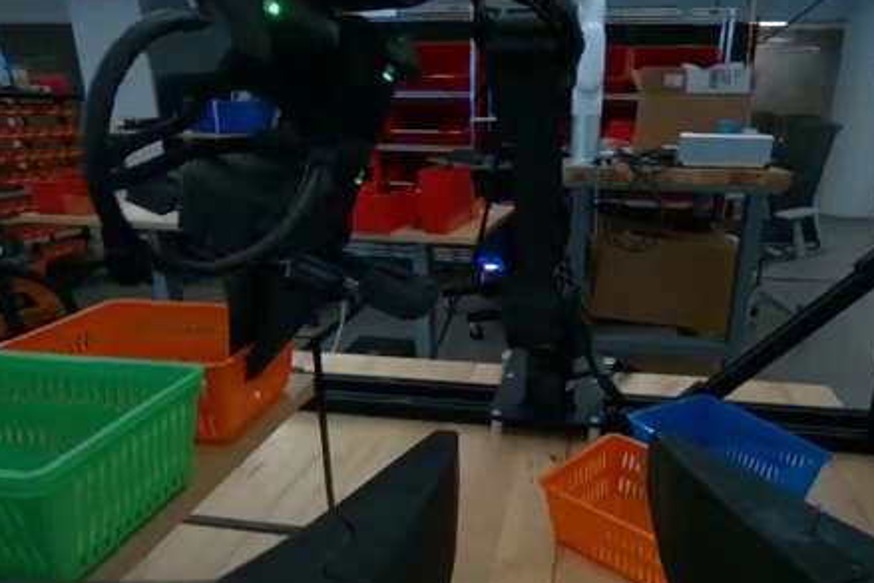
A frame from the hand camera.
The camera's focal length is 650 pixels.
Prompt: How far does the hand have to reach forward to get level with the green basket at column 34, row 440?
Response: Projected onto the approach axis, the distance from the fingertips to the green basket at column 34, row 440 comes to 8.9 inches.

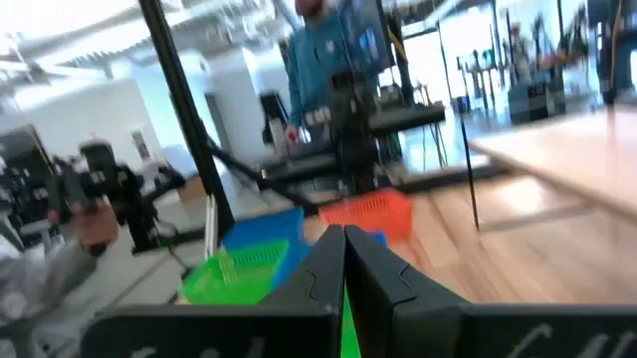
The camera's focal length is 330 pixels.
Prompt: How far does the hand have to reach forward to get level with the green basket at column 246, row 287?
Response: Projected onto the approach axis, the distance from the fingertips to the green basket at column 246, row 287 comes to 10.6 inches.

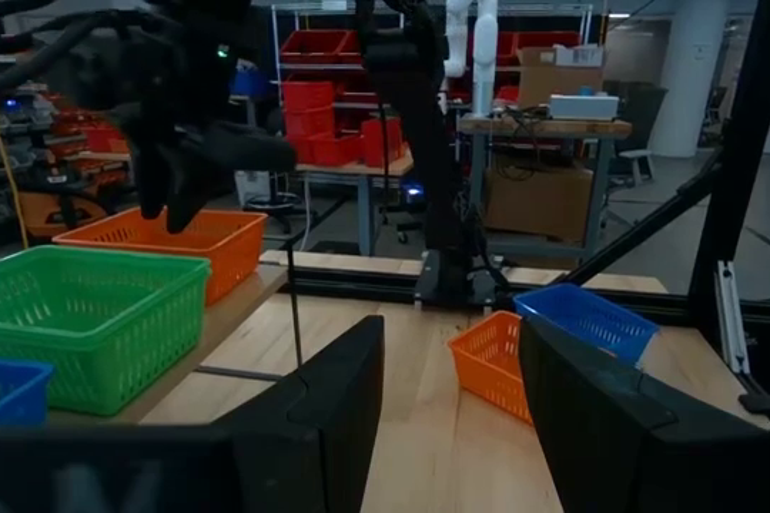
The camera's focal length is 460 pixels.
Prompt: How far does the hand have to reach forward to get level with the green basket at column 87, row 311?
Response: Projected onto the approach axis, the distance from the fingertips to the green basket at column 87, row 311 comes to 9.2 inches.

